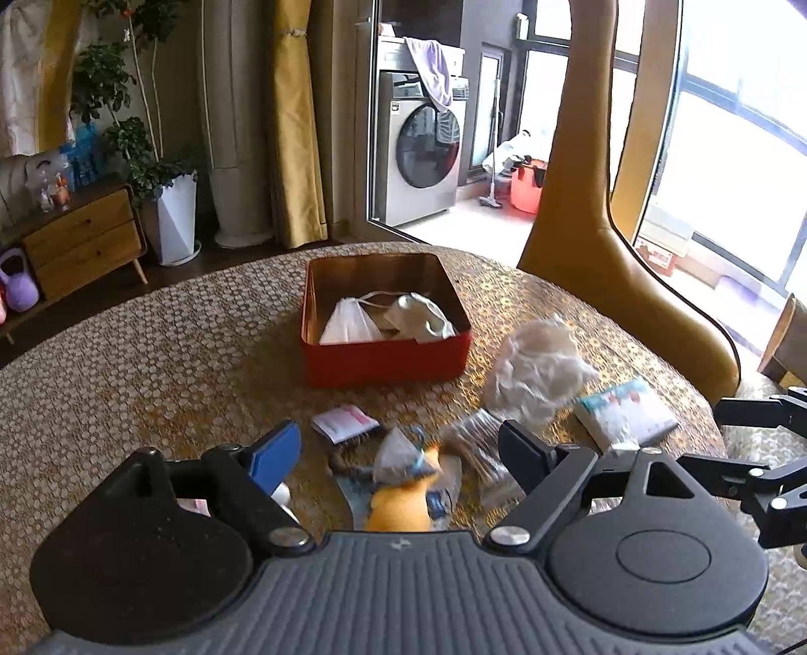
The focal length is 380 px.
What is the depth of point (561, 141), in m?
0.693
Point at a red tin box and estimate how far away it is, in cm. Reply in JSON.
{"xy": [386, 356], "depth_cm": 38.0}
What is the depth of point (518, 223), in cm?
214.7
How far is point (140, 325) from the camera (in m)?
0.465
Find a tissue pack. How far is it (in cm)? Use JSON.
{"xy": [625, 411], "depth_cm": 35.5}
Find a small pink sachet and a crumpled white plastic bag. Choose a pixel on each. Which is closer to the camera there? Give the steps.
Small pink sachet: at (344, 421), depth ≈ 34.7 cm
Crumpled white plastic bag: at (536, 373), depth ≈ 39.8 cm
Depths: 34.7 < 39.8
Answer: small pink sachet
